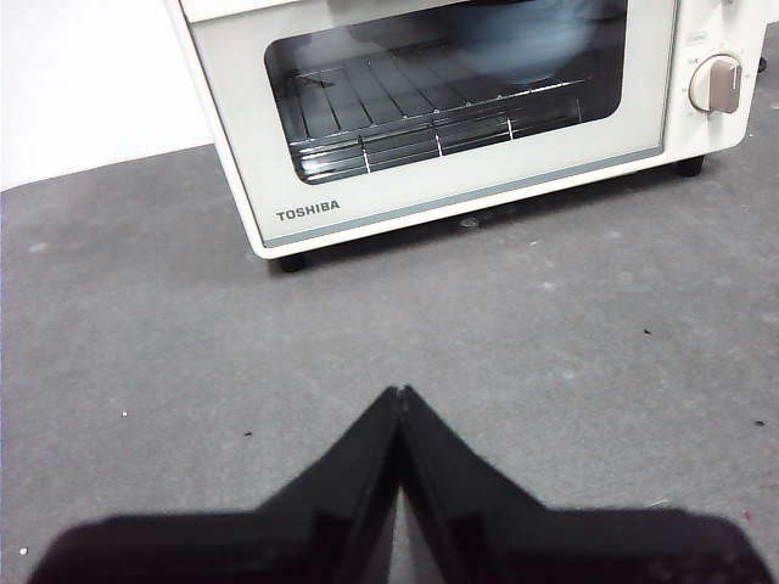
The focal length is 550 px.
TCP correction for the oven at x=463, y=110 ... Right 4 cm and up 6 cm
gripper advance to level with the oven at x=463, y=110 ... 26 cm
